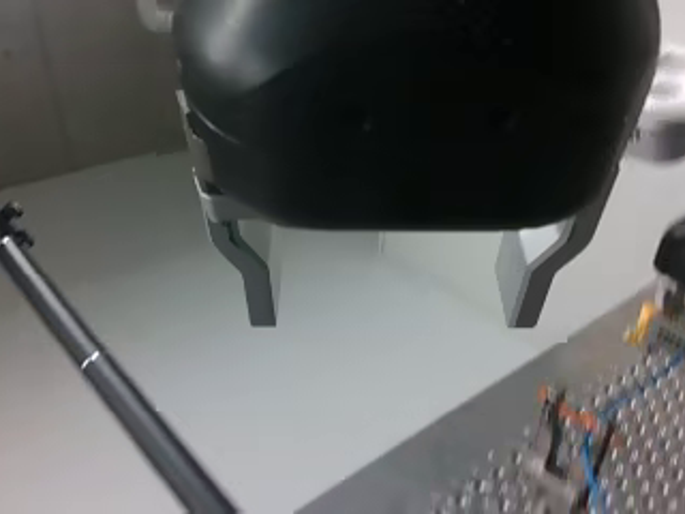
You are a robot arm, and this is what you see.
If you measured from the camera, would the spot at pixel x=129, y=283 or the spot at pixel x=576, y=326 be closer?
the spot at pixel x=576, y=326

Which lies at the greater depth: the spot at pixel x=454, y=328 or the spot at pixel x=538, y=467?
the spot at pixel x=454, y=328

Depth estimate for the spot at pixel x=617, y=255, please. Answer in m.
1.38 m

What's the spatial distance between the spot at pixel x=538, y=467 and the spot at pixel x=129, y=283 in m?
1.69 m

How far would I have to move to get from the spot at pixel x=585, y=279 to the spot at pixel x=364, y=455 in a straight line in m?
0.63 m

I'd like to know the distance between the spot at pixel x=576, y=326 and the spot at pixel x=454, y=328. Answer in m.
0.31 m

